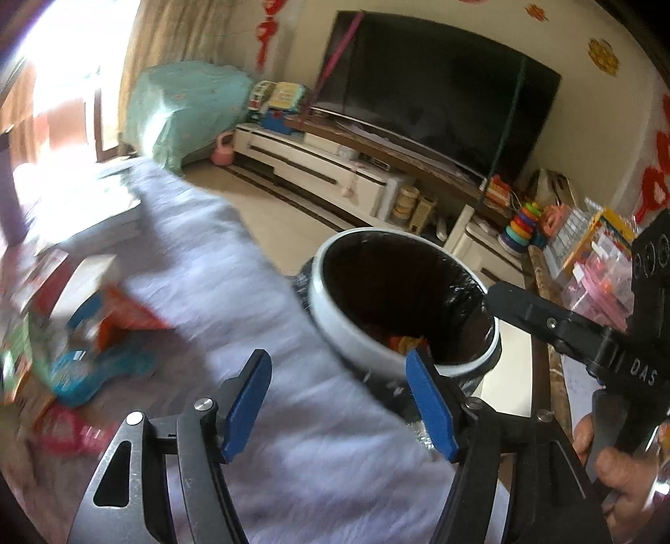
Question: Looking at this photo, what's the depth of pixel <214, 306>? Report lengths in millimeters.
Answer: It's 213 mm away.

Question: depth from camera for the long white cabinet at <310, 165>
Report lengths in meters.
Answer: Somewhere near 1.356 m.

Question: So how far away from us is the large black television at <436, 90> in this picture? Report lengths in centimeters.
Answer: About 97.6 cm from the camera.

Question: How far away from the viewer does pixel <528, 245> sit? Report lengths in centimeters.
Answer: 98.1 cm, roughly.

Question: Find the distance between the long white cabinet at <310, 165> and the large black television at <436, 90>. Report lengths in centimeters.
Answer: Somewhere around 82.0 cm.

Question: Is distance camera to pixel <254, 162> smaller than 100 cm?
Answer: No.

